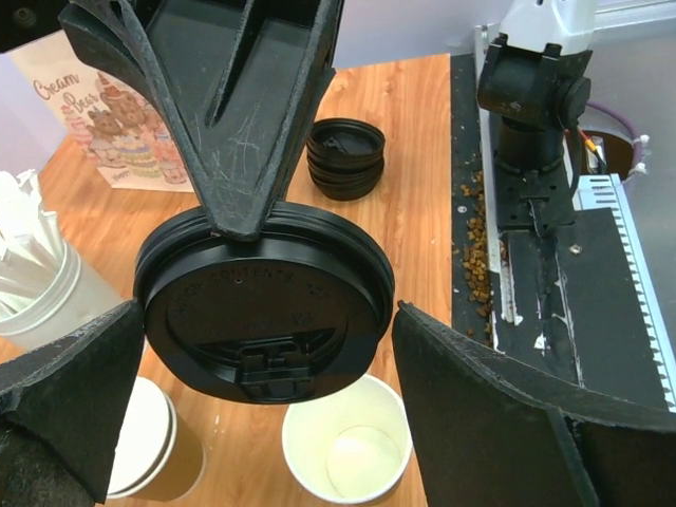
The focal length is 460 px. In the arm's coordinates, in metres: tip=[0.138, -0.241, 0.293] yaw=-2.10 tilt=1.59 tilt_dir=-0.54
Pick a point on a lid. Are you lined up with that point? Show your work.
Lid: at (268, 308)
Going straight down, the gripper lands at: (268, 311)
Gap right in the image ~ 0.004 m
Gap up in the image ~ -0.006 m
Image right, in the arm's axes = (cos(yaw), sin(yaw)) = (cos(-2.10), sin(-2.10)) = (-0.505, -0.863)
Image up, in the arm's axes = (-sin(yaw), cos(yaw)) = (0.863, -0.505)
Move = gap right * image right + gap up * image up = 0.004 * (-0.505, -0.863) + (-0.006) * (0.863, -0.505) = (-0.007, 0.000) m
Goal = tip + move = (0.138, -0.241) + (-0.007, 0.000) = (0.131, -0.241) m
Length of the move = sqrt((-0.007)**2 + 0.000**2) = 0.007 m
Lined up (within 0.02 m)? 0.007 < 0.02, so yes
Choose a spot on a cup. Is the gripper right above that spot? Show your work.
Cup: at (346, 432)
Going straight down, the gripper lands at: (268, 311)
Gap right in the image ~ -0.022 m (measured in the arm's xy plane; from this camera angle, the point appears right of the landing spot)
Gap up in the image ~ 0.052 m (measured in the arm's xy plane; from this camera angle, the point appears below the landing spot)
Image right, in the arm's axes = (cos(yaw), sin(yaw)) = (cos(-2.10), sin(-2.10)) = (-0.505, -0.863)
Image up, in the arm's axes = (-sin(yaw), cos(yaw)) = (0.863, -0.505)
Move = gap right * image right + gap up * image up = -0.022 * (-0.505, -0.863) + 0.052 * (0.863, -0.505) = (0.056, -0.007) m
Goal = tip + move = (0.138, -0.241) + (0.056, -0.007) = (0.194, -0.248) m
Length of the move = sqrt(0.056**2 + (-0.007)**2) = 0.056 m
Lined up (within 0.02 m)? 0.056 >= 0.02, so no
